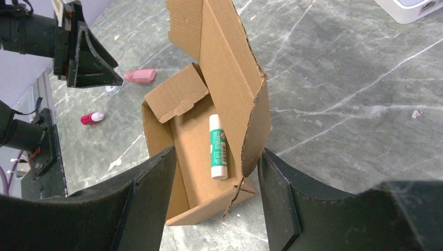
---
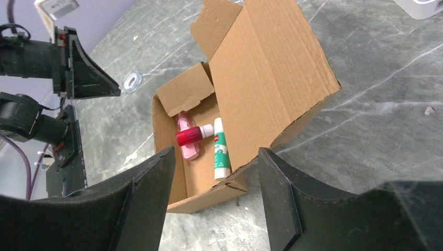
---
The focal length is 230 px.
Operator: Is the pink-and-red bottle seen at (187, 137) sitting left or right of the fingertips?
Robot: left
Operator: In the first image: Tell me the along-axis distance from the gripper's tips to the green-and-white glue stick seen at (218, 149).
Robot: about 72 mm
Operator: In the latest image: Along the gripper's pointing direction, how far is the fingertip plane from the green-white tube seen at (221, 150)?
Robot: about 78 mm
